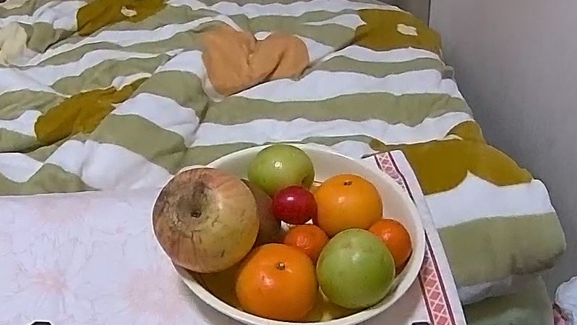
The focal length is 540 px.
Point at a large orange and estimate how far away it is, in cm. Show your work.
Location: (278, 275)
Edge pixels: (237, 276), (317, 287)
Apparent size = √((317 − 237)² + (287 − 276)²) = 81 px
Actual size ≈ 5.5 cm
Depth = focal length × actual size / apparent size = 540 × 5.5 / 81 = 36.7 cm
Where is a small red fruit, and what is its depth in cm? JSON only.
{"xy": [293, 203], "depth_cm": 40.9}
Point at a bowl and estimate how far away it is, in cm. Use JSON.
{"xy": [346, 318], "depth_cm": 35.1}
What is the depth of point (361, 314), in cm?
35.2
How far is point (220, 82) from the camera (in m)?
0.957
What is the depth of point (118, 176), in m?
0.760
